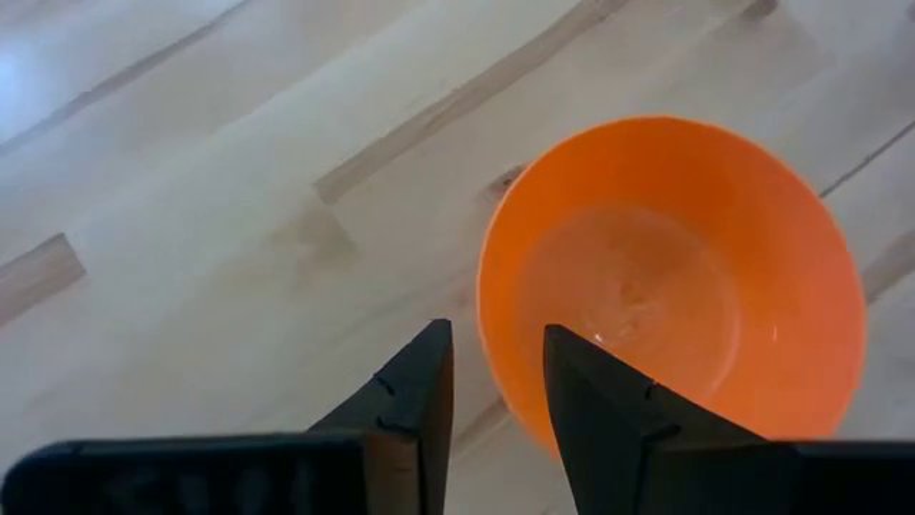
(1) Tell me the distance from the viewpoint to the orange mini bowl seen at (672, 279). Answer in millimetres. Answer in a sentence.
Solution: The camera is 187 mm from the orange mini bowl seen at (672, 279).
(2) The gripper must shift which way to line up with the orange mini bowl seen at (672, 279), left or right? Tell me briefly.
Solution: Right!
